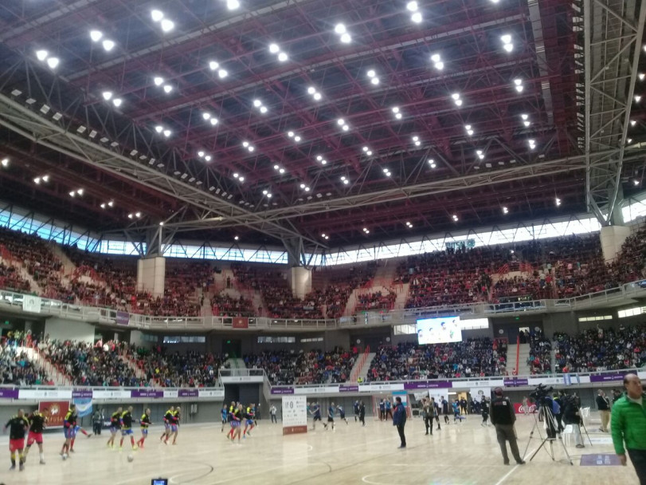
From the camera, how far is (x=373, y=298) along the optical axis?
190 ft

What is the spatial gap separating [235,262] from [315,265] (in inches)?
385

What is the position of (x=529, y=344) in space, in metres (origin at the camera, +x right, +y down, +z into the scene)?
(17.94, 8.83, 49.09)

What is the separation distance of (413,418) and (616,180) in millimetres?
22921

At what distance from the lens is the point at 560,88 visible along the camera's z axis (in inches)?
1198

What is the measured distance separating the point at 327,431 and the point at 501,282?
90.8 ft

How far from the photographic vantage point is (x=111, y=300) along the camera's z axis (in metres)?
47.8

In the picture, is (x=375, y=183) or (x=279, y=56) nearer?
(x=279, y=56)

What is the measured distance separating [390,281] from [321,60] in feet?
119

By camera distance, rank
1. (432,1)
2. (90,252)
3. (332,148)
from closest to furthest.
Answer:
(432,1), (332,148), (90,252)

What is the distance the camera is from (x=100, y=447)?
81.0 ft

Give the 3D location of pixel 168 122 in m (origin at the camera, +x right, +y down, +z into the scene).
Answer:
(-9.49, -7.36, 34.66)

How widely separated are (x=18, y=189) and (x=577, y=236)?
50.8 m

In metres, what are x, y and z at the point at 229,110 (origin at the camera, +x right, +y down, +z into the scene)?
(-5.45, -7.71, 33.03)

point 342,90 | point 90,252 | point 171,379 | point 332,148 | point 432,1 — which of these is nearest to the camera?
point 432,1

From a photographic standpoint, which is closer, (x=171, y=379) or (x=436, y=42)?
(x=436, y=42)

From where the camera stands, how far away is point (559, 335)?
4759 cm

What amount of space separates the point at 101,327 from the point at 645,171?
4736 centimetres

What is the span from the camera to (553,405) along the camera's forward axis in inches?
770

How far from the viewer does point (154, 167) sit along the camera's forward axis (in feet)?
120

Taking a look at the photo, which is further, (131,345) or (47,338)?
(131,345)

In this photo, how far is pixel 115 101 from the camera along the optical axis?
30.1m

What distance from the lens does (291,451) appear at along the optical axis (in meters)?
20.1
